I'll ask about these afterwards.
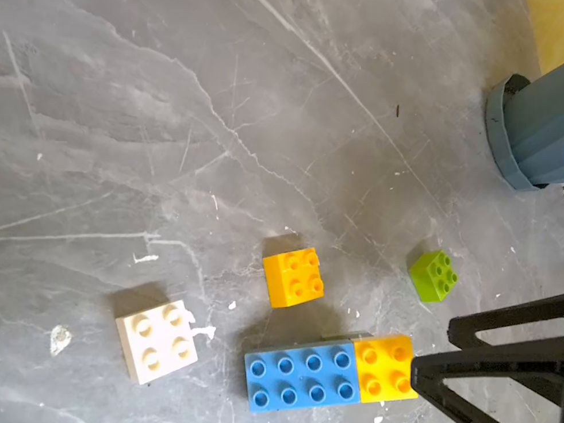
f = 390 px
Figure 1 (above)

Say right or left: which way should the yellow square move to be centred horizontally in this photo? left
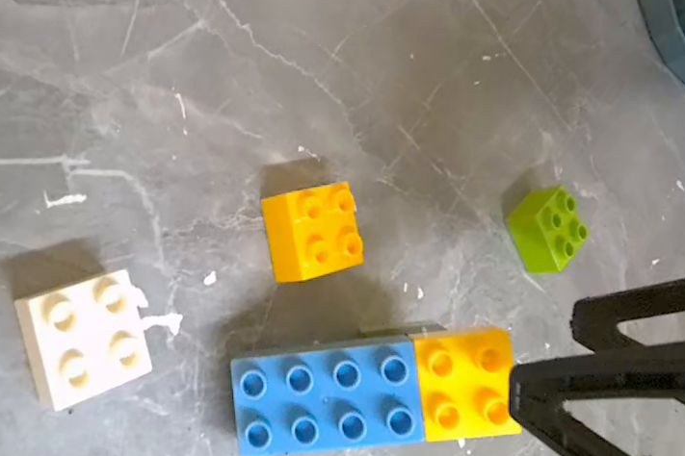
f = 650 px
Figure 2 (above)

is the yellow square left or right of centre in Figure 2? right
